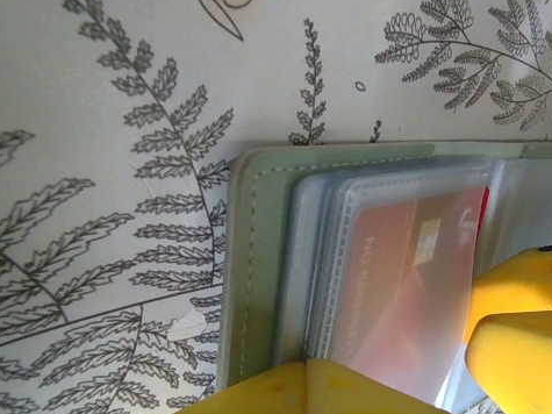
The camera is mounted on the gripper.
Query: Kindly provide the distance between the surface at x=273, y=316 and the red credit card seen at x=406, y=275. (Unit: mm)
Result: 34
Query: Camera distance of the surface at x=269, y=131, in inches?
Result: 3.2
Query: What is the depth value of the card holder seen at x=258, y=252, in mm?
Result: 79
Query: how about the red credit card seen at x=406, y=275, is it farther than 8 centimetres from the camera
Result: yes
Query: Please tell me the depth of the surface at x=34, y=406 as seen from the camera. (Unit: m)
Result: 0.070
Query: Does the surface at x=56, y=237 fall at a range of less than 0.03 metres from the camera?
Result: no
